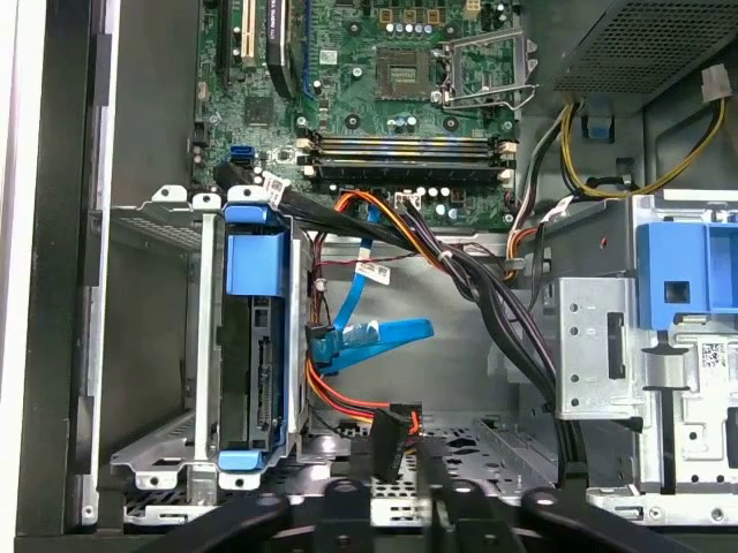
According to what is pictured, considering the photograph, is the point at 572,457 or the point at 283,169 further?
the point at 283,169

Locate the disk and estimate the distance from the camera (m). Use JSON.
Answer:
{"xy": [256, 358], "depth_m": 0.202}

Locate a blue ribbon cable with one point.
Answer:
(375, 336)

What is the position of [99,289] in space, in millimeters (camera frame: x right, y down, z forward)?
(-110, 3, 187)

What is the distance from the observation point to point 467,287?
28.2 cm

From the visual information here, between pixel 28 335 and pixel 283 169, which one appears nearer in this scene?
pixel 28 335

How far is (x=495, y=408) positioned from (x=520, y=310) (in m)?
0.125

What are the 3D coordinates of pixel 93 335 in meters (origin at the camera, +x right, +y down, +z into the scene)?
(-0.111, 0.022, 0.186)

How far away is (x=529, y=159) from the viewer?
1.168ft

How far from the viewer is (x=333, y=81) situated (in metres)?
0.351

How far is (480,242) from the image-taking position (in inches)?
13.88

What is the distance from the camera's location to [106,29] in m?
0.193

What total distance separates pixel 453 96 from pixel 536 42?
0.221 feet

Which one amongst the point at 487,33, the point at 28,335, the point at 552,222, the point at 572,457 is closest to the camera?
the point at 28,335

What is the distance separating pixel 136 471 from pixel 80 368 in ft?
0.163

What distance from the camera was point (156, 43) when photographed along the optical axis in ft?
0.885

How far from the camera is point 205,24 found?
35.2 cm

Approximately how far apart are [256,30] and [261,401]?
0.282 m

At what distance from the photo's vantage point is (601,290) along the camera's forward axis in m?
0.196
